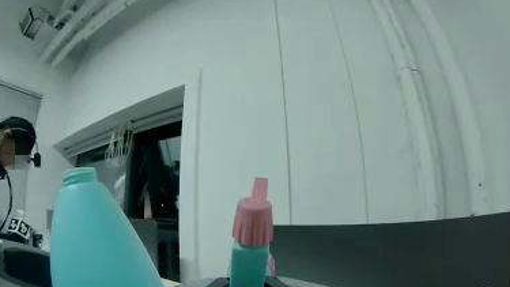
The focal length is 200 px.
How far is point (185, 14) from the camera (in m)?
1.279
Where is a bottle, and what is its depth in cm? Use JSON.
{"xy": [253, 219], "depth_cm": 8.7}
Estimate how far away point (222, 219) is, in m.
0.915
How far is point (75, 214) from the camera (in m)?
0.109
